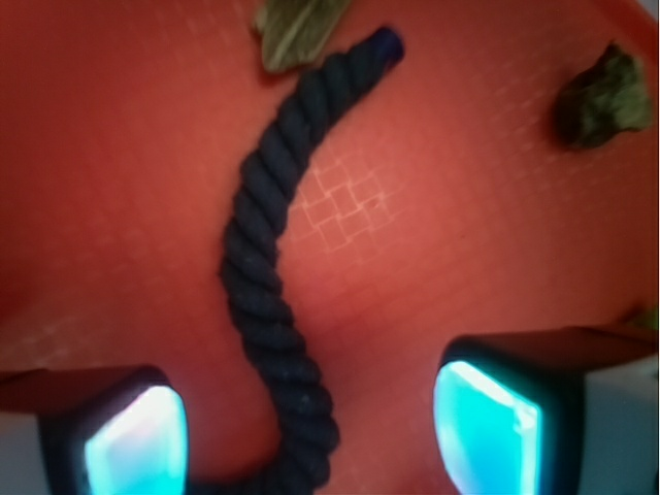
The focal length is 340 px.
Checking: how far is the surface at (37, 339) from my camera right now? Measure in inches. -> It's roughly 3.9 in from the lens.
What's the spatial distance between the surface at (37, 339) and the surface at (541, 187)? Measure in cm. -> The distance is about 17.8 cm.
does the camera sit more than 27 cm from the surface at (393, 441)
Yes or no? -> no
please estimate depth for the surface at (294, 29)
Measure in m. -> 0.097 m from the camera.
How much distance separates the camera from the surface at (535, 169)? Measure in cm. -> Close to 12.0 cm.
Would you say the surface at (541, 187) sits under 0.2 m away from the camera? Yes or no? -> yes
